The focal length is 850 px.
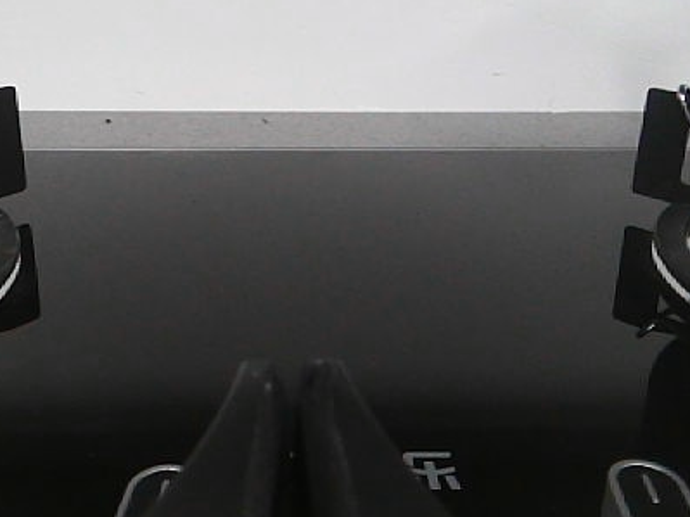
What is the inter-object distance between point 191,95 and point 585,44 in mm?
264

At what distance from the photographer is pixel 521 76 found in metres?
0.57

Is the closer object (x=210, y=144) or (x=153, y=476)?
(x=153, y=476)

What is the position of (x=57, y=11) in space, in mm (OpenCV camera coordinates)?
(-184, -158, 527)

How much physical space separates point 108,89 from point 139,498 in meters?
0.43

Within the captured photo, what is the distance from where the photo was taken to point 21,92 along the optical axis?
1.803 feet

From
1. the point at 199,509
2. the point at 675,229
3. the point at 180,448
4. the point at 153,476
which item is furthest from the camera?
the point at 675,229

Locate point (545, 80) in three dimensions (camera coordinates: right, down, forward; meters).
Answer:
(0.135, -0.120, 0.576)

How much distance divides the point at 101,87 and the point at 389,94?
0.19 meters

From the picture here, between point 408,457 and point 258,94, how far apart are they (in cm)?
36.1

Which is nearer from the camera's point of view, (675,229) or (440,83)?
(675,229)

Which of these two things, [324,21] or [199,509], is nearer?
[199,509]

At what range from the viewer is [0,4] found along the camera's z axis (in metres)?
0.52

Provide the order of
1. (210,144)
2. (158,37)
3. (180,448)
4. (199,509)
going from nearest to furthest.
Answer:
(199,509) → (180,448) → (210,144) → (158,37)

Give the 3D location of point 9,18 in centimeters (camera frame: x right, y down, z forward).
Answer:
(-21.5, -15.4, 52.6)

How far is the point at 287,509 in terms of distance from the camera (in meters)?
0.11

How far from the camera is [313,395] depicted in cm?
10.4

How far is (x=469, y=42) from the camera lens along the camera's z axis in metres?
0.56

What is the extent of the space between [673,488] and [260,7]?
425 millimetres

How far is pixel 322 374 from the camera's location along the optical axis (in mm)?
112

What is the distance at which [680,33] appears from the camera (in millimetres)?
567

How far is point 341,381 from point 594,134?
0.47 meters

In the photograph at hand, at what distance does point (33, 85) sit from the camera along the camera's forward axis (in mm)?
548
